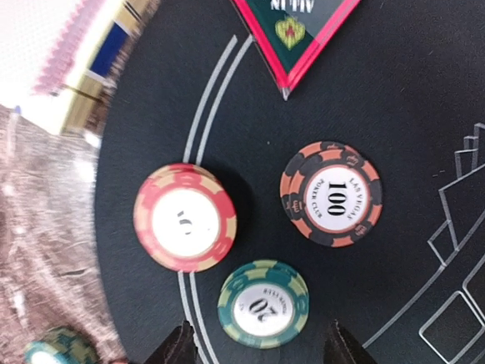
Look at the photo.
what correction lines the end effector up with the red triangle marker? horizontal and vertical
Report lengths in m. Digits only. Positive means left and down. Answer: -0.014, -0.105
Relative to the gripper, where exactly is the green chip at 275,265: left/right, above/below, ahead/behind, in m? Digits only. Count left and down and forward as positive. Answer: -0.006, -0.009, 0.033
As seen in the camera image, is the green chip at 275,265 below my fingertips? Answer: no
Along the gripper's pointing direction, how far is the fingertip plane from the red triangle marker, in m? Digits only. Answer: 0.067
